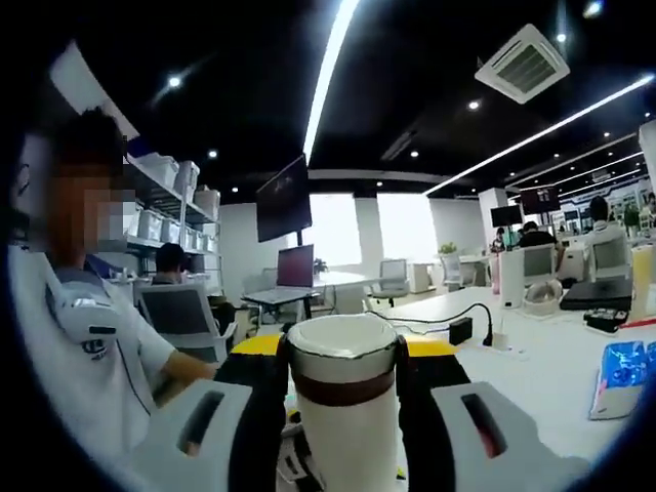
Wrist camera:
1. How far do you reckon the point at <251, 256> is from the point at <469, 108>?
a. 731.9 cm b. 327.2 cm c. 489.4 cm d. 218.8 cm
c.
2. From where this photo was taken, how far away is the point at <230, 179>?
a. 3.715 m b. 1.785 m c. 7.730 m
a.
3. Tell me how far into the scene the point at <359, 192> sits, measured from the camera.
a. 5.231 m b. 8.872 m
a.
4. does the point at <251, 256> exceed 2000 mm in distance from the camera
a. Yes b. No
a.
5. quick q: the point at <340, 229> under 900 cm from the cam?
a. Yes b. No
a.
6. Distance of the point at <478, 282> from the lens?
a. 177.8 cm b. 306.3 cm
b.
